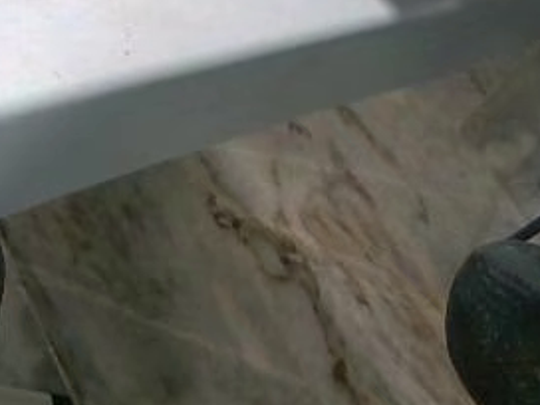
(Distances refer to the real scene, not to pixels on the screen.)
pixel [104, 241] distance from pixel [183, 8] = 863 millimetres.
pixel [539, 344] distance from pixel [276, 328] = 1013 millimetres.
pixel [374, 270] distance from pixel [338, 384] = 218 millimetres.
greater camera distance (pixel [539, 344], pixel [205, 332]) = Pixel [205, 332].
depth reading for pixel [374, 270] = 1239 millimetres.
distance from camera to pixel [276, 328] = 1087 millimetres.
